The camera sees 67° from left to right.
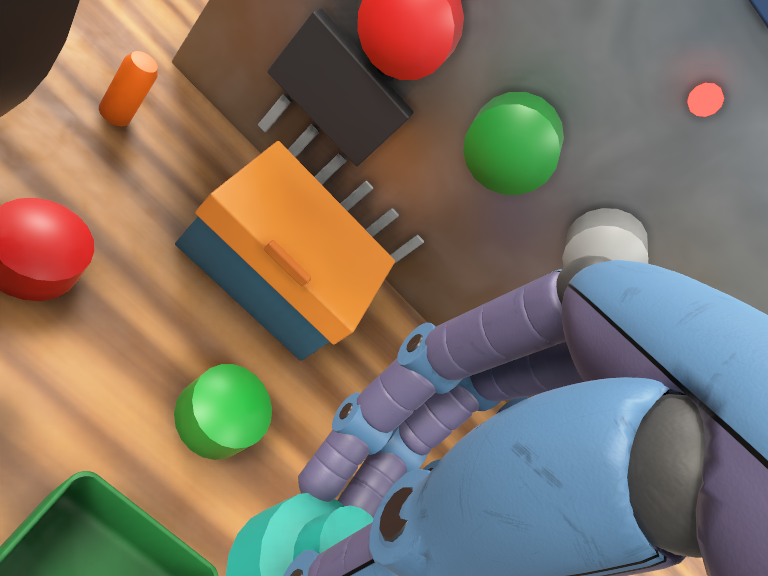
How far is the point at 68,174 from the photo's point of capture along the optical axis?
425 mm

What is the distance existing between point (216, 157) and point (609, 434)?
0.508m

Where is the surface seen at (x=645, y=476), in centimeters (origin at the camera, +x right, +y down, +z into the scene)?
(3.5, 2.6, 7.8)

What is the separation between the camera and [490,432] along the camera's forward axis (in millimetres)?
99

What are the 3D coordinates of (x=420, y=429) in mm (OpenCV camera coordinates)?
(12, 46, 187)

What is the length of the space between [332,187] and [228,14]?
17.6 cm

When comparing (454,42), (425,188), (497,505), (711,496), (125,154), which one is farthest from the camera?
(425,188)

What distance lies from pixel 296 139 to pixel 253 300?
0.177 meters

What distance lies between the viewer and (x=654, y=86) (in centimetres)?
42.5

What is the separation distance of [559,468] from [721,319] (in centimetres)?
3.4

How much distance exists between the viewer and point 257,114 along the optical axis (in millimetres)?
551

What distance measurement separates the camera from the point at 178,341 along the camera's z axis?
421 millimetres

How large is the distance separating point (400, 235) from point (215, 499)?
0.984 feet

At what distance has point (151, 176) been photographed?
0.474m

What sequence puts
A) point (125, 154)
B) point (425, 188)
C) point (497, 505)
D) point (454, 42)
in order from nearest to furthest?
point (497, 505)
point (454, 42)
point (125, 154)
point (425, 188)

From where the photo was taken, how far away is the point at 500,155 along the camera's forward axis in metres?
0.436

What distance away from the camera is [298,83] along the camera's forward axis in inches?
19.11

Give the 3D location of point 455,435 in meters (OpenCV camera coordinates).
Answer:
(0.071, 0.147, 0.576)

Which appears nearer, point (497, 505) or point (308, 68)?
point (497, 505)

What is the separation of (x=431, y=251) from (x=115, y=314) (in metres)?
0.296

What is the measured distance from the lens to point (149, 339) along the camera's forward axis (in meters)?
0.407

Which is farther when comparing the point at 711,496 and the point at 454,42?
the point at 454,42
